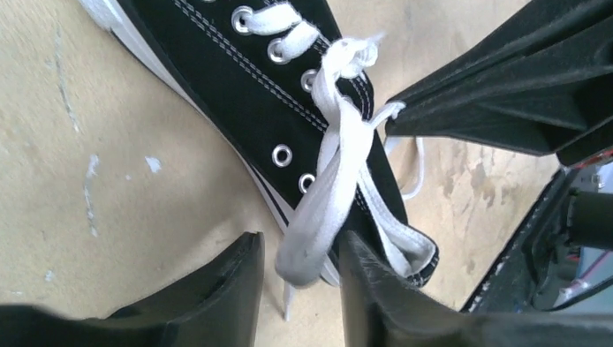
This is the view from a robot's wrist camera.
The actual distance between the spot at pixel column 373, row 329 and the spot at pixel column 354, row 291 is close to 2.8 centimeters.
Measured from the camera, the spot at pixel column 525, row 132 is 16.6 centimeters away.
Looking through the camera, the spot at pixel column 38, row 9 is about 13.0 centimeters away.
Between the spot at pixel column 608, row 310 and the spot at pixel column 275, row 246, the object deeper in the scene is the spot at pixel column 608, row 310.
